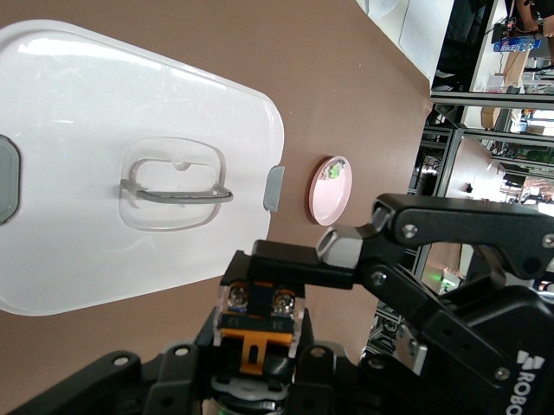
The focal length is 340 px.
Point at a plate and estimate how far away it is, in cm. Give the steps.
Position in the image: (331, 183)
Edges: (321, 224), (338, 156)
Apparent span = √((338 − 321)² + (224 − 156)²) = 70 px
Real span ≈ 18.2 cm
Distance = focal length × real span / apparent span = 340 × 18.2 / 70 = 88.4 cm
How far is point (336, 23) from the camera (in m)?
0.745
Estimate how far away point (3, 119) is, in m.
0.228
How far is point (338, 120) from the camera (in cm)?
85.1
